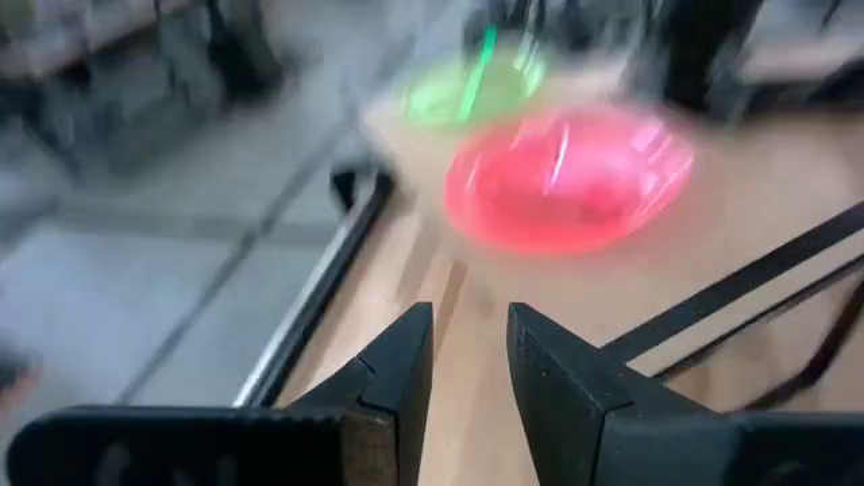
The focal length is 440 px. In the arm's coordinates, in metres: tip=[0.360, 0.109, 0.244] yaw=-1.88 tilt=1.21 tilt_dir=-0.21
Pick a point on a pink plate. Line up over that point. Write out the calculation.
Pink plate: at (567, 182)
Going straight down, the gripper lands: below the image
Error right in the image: about 0.058 m
Error up in the image: about 0.189 m
Image right, in the arm's axes = (cos(yaw), sin(yaw)) = (cos(-1.88), sin(-1.88)) = (-0.304, -0.953)
Image up, in the arm's axes = (-sin(yaw), cos(yaw)) = (0.953, -0.304)
Move = error right * image right + error up * image up = 0.058 * (-0.304, -0.953) + 0.189 * (0.953, -0.304) = (0.162, -0.113) m
New position = tip + move = (0.360, 0.109) + (0.162, -0.113) = (0.522, -0.004) m
Distance to move = sqrt(0.162^2 + (-0.113)^2) = 0.198 m
Lined up before moving (within 0.02 m)? 0.198 >= 0.02, so no
